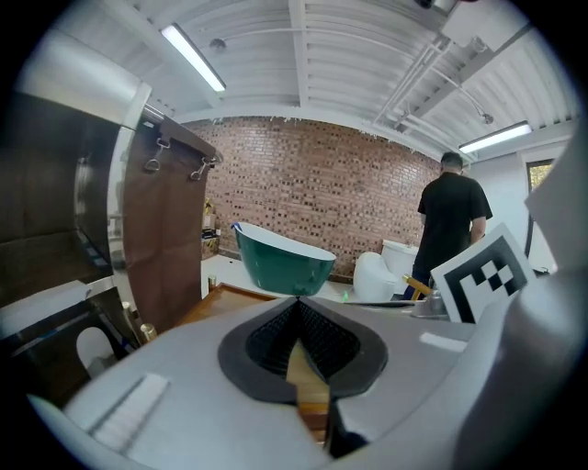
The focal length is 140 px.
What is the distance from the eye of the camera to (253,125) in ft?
6.321

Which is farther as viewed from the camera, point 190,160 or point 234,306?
point 234,306

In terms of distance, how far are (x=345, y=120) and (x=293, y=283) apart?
254.3 centimetres

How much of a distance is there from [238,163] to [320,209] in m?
1.512

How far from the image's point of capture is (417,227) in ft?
6.236

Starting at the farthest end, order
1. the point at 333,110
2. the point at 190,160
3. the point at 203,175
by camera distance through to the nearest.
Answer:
the point at 333,110, the point at 203,175, the point at 190,160

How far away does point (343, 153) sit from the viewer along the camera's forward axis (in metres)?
1.880

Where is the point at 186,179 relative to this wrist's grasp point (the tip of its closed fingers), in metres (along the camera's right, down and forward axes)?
(-0.270, -0.183, 0.165)

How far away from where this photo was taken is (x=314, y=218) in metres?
2.034

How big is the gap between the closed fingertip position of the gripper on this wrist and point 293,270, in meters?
1.384

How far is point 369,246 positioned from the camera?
202.0 centimetres

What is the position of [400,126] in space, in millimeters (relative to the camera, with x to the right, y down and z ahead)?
(1758, -1785, 1627)

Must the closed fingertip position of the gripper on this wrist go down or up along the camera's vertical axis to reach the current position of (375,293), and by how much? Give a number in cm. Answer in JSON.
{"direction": "down", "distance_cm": 69.8}

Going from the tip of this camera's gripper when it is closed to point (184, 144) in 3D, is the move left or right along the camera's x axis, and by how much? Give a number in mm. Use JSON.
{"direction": "left", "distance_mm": 242}

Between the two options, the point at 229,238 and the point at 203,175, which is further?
the point at 229,238

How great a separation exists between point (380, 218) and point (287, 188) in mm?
1525

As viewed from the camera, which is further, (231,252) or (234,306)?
(231,252)

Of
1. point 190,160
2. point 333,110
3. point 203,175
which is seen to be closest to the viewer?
point 190,160

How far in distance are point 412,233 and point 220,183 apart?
3.347 metres

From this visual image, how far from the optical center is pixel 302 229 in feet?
6.778

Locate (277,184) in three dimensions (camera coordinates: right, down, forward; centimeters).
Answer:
(-25.6, -72.3, 201.6)

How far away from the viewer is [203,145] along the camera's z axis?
0.873 feet

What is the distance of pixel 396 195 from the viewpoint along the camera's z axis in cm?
187.9

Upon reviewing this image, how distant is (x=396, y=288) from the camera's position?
162.4cm

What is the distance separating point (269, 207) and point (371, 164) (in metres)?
1.720

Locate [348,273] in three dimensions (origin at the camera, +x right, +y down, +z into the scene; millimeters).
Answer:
(868, 655, 2101)

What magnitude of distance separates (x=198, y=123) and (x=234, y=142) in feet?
3.645
